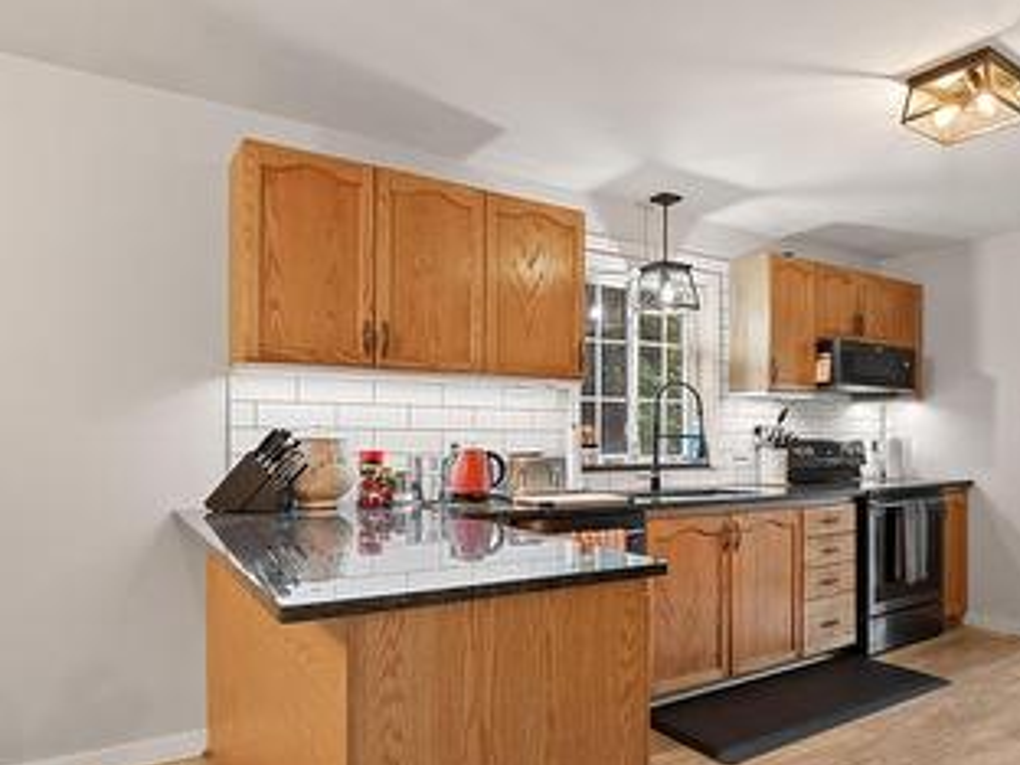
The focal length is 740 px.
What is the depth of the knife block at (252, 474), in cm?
254.9
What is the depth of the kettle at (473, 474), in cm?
306.2
